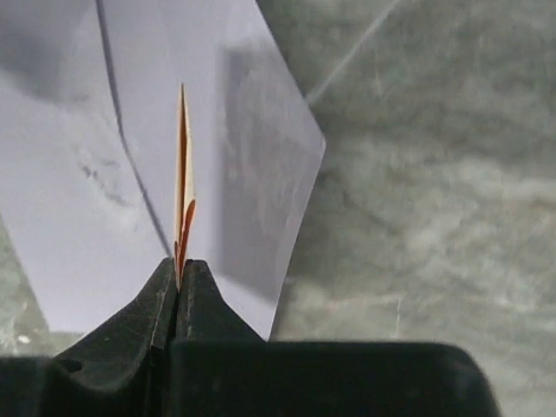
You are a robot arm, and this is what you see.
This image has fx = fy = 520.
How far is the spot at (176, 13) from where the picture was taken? about 178 mm
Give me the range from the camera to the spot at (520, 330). about 218 mm
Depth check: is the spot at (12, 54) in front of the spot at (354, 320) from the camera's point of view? yes
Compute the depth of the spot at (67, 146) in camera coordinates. about 213 mm
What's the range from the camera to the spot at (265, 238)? about 217 mm
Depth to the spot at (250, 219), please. about 213 mm
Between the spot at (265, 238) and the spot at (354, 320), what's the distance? about 55 mm
